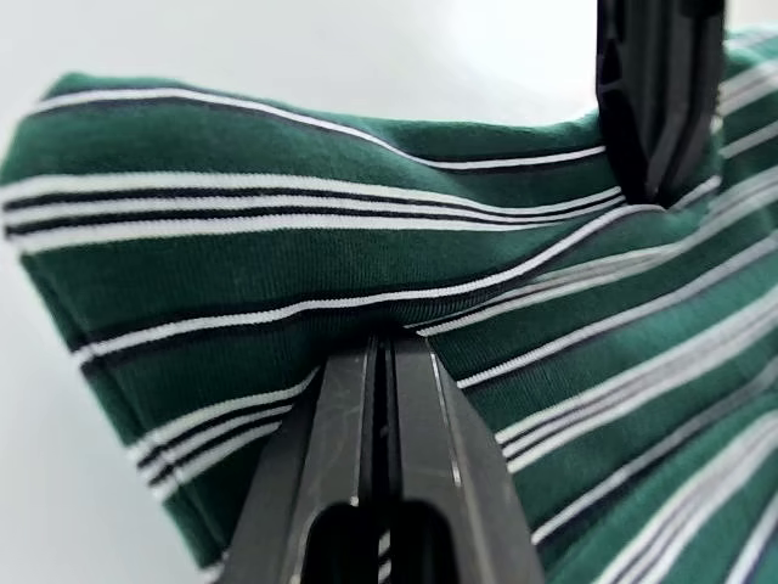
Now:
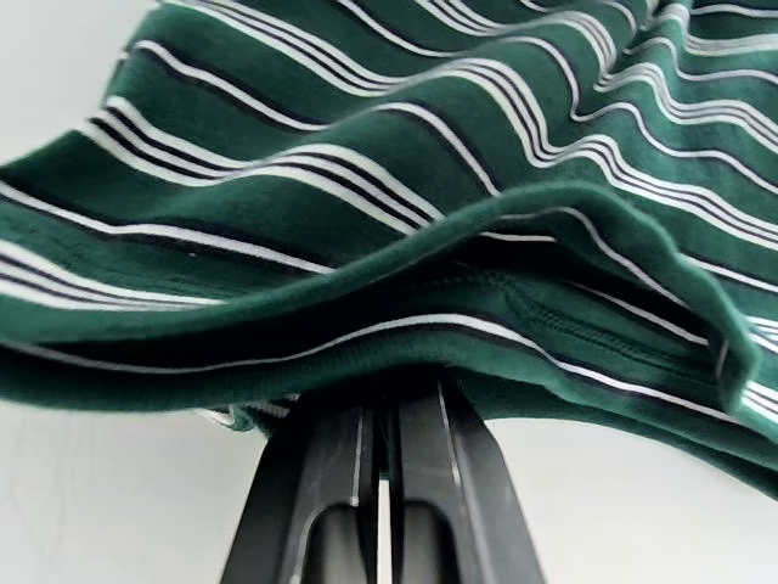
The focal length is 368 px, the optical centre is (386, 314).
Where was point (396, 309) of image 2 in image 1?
moved
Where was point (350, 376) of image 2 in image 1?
moved
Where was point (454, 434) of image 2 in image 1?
on the gripper
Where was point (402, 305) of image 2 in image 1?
moved
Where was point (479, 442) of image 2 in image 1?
on the gripper
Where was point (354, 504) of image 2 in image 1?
on the gripper
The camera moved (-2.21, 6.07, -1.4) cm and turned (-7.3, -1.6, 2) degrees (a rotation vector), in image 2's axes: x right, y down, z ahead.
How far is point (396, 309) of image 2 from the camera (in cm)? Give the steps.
Same point in image 1: it moved, so can't triangulate
Depth by eye ≈ 7.3 cm
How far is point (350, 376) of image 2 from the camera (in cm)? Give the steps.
Same point in image 1: it moved, so can't triangulate
Depth by eye ≈ 6.9 cm
